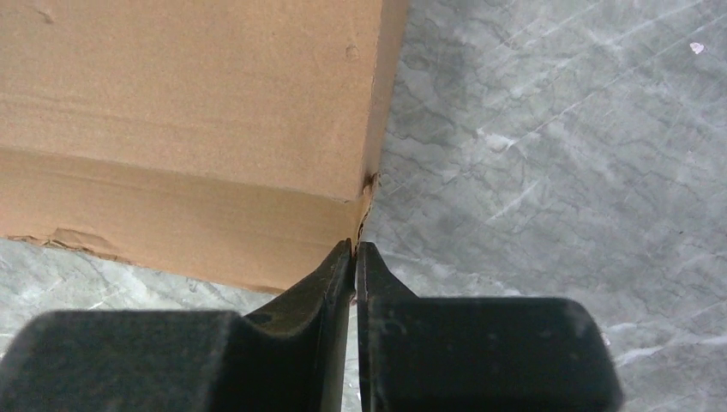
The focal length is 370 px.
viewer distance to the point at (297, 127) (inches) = 4.5
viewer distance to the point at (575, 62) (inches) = 6.2
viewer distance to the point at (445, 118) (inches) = 6.6
